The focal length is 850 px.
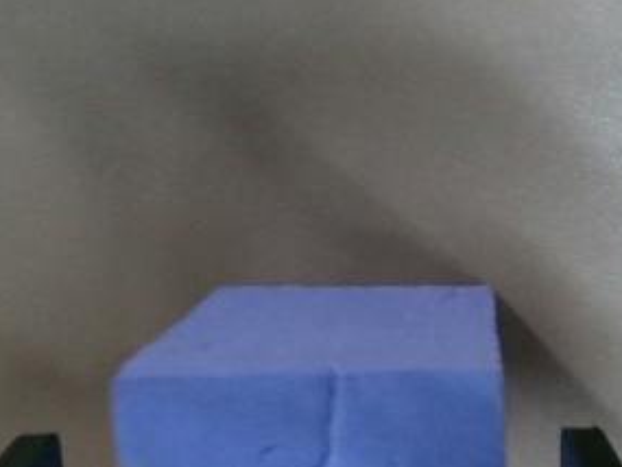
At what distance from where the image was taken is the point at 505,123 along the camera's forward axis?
176mm

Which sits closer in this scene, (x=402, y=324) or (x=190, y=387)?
(x=190, y=387)

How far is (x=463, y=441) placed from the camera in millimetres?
126

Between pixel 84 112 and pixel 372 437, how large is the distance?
106mm

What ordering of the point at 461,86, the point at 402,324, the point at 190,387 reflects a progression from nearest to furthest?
the point at 190,387
the point at 402,324
the point at 461,86

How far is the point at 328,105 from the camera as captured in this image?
0.182m

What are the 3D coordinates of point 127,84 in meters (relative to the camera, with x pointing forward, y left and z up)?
(0.190, 0.041, 0.034)

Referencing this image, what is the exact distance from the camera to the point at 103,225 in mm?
197

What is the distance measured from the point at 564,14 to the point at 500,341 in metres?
0.071

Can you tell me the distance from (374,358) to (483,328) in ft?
0.086

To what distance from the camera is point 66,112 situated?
19.4 cm

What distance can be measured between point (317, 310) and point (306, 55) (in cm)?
5.5

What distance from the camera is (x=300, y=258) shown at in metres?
0.189

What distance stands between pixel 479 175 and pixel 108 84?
85 mm

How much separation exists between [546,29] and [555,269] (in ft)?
0.167

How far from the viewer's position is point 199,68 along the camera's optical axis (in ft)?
0.612

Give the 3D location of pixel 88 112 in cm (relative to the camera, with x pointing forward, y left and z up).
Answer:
(19.3, 5.0, 2.8)

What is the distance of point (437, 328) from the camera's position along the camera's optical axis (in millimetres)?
150

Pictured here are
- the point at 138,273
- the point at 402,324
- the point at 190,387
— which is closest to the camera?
the point at 190,387

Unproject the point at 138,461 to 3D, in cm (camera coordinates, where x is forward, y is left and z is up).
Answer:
(13.5, 2.6, -3.4)

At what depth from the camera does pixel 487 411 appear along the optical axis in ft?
0.410

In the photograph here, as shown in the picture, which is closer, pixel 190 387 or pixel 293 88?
pixel 190 387
